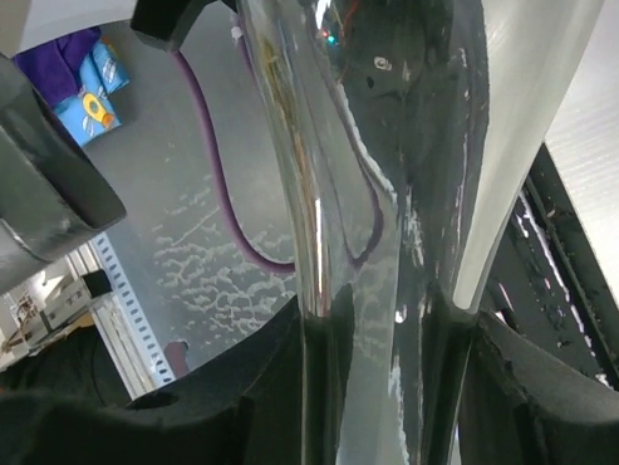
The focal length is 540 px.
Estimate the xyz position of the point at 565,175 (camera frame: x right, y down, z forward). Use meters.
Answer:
(0.145, -0.032, 0.289)

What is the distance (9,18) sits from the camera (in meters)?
0.126

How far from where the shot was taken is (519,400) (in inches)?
2.73

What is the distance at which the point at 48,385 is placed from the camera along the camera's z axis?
34.17 inches

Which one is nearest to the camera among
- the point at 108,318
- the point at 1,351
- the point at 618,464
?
the point at 618,464

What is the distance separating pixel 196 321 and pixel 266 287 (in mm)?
124

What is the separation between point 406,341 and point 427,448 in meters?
0.024

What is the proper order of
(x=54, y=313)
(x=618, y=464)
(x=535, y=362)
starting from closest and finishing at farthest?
(x=618, y=464) < (x=535, y=362) < (x=54, y=313)

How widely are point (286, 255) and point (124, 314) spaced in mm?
287

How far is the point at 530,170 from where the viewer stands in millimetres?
302

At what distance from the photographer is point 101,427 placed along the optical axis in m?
0.043

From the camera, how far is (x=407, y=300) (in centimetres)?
10.5

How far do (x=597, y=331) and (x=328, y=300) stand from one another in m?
0.257

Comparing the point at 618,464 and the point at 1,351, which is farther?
the point at 1,351

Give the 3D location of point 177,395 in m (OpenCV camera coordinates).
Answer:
(-0.018, 0.023, 0.079)

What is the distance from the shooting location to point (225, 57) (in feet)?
1.431

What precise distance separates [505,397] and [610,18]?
25.5 centimetres

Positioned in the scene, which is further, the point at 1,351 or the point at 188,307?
the point at 1,351

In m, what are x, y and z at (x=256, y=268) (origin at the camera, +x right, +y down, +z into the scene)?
(-0.044, 0.031, 0.487)

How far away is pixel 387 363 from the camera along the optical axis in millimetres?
107

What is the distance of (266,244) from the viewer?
0.465 m

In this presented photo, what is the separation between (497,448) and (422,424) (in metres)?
0.036

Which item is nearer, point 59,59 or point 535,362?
point 535,362
